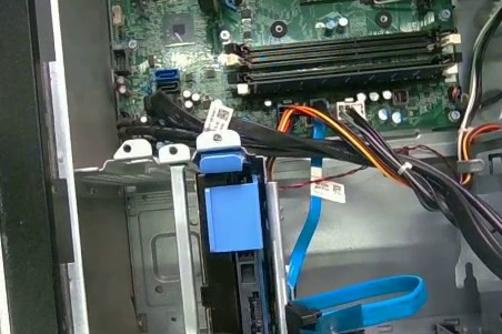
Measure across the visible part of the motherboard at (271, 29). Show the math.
Physical span ≈ 24.3 cm
Edge pixels: (111, 29), (453, 29)
Span in pixels = 453 − 111 = 342 px
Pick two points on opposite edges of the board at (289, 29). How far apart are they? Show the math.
Physical span ≈ 22.1 cm
Edge pixels: (111, 29), (418, 29)
Span in pixels = 418 − 111 = 307 px
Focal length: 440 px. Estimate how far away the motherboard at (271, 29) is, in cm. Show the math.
Distance = focal length × physical span / span in pixels = 440 × 24.3 / 342 = 31.3 cm
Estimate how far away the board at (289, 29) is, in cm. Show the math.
Distance = focal length × physical span / span in pixels = 440 × 22.1 / 307 = 31.7 cm
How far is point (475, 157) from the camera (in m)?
0.290
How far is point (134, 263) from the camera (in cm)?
33.2
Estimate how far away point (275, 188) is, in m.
0.187
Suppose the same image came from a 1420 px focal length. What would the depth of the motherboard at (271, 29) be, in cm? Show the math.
Distance = focal length × physical span / span in pixels = 1420 × 24.3 / 342 = 100.9 cm
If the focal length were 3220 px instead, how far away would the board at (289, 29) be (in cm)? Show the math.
Distance = focal length × physical span / span in pixels = 3220 × 22.1 / 307 = 231.8 cm
